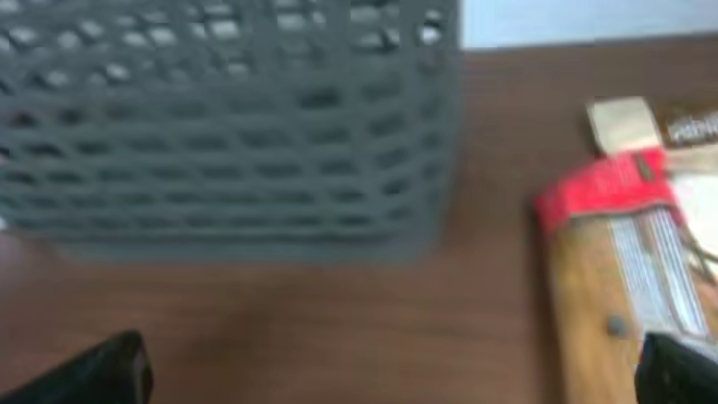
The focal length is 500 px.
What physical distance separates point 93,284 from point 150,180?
132 millimetres

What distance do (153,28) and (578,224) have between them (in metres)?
0.25

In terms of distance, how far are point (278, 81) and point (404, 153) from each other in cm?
8.0

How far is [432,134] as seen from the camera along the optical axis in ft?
0.92

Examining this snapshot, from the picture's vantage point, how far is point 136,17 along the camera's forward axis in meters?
0.23

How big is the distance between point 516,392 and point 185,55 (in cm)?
24.1

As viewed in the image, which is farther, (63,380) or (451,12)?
(451,12)

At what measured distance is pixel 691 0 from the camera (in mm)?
506

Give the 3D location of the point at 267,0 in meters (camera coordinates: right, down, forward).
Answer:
(-0.039, -0.087, 0.213)

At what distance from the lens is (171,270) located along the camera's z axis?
39.0 centimetres

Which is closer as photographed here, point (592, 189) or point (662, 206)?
point (662, 206)

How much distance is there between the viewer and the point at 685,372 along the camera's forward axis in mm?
77

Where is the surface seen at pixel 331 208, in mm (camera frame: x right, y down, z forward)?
(-16, 3, 306)

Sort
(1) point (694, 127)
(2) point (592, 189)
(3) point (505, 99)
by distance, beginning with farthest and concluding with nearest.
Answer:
(3) point (505, 99)
(1) point (694, 127)
(2) point (592, 189)

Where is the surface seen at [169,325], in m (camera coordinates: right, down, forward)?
(-0.127, 0.083, 0.349)

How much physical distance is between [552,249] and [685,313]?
3.12 inches

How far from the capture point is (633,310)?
0.23 meters

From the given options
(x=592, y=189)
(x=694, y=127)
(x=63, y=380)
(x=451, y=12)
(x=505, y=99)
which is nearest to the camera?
(x=63, y=380)

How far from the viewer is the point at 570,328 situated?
24.7 centimetres

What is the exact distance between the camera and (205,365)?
12.55 inches

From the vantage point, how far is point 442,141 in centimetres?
29.4

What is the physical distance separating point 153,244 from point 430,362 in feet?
0.74

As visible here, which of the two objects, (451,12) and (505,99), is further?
(505,99)
